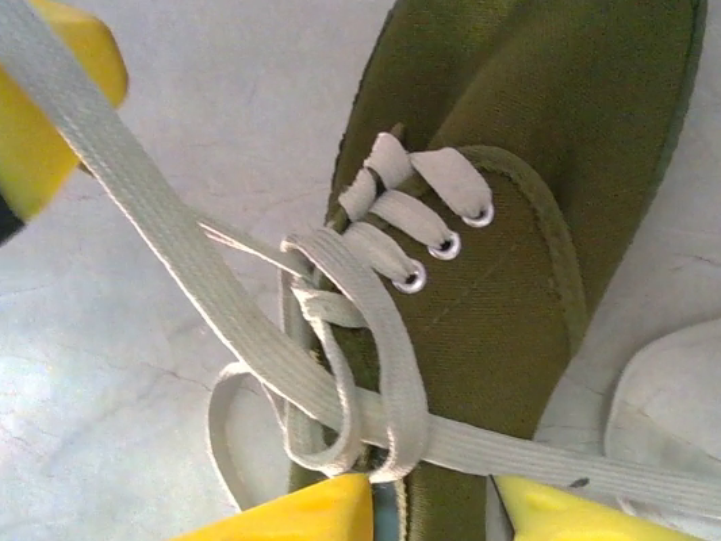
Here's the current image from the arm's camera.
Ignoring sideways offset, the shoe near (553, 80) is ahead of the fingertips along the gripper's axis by 78 mm.
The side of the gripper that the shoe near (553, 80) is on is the right.
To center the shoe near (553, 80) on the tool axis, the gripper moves 32 mm to the right and 64 mm up.
